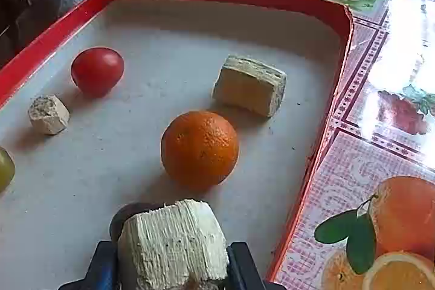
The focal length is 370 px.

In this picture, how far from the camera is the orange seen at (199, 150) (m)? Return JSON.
{"value_m": 0.159}
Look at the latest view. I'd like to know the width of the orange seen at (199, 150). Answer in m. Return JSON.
{"value_m": 0.036}
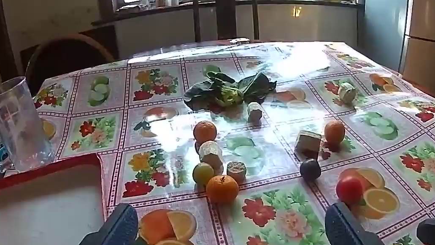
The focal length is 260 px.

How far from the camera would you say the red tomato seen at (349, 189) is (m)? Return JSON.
{"value_m": 0.265}
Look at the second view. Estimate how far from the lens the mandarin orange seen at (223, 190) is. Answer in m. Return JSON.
{"value_m": 0.278}
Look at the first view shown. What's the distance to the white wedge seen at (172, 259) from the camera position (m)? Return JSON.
{"value_m": 0.099}
